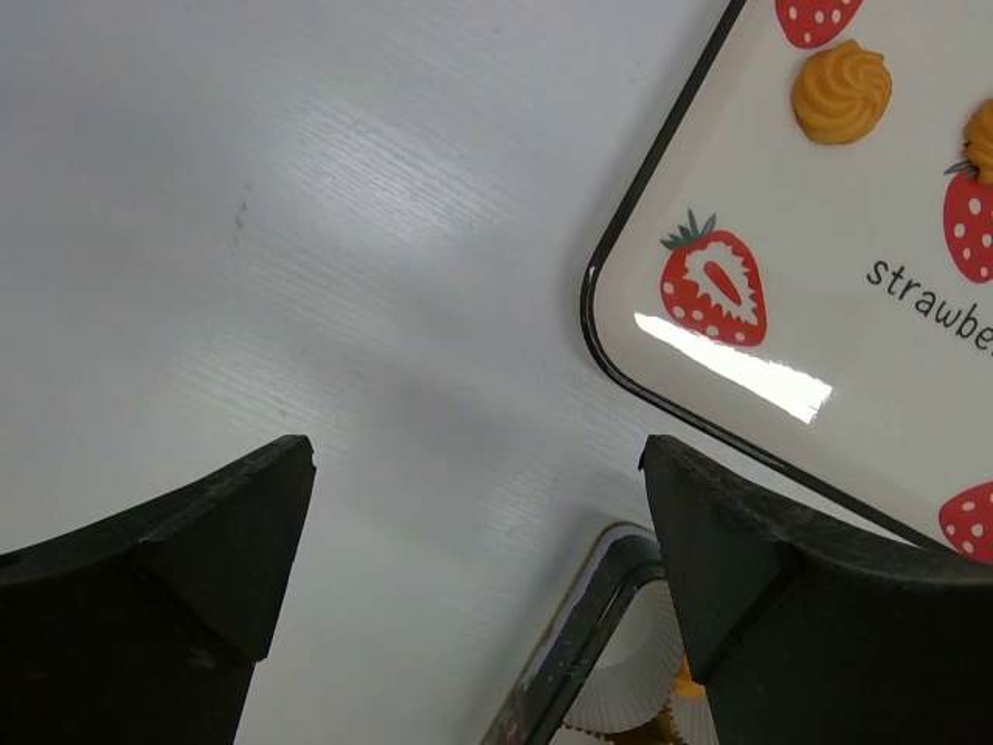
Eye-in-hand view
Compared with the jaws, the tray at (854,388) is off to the right.
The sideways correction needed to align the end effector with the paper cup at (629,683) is 0.069 meters right.
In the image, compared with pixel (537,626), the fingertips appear higher.
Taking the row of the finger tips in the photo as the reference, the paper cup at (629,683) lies below it.
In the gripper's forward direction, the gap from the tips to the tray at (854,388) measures 0.099 meters.
